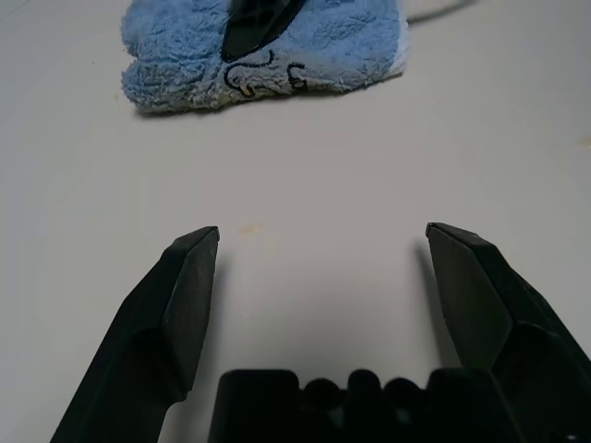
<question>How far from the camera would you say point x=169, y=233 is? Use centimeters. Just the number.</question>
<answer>16.3</answer>
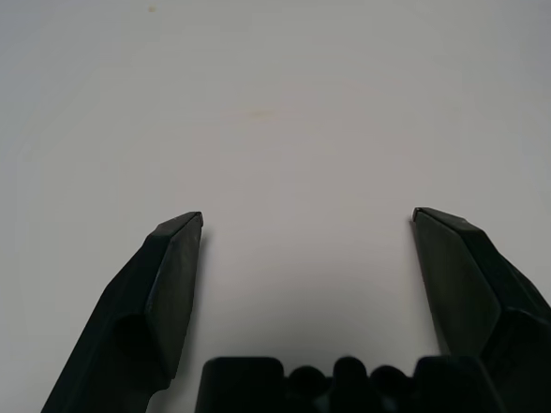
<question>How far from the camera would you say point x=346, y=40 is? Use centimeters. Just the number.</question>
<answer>20.9</answer>
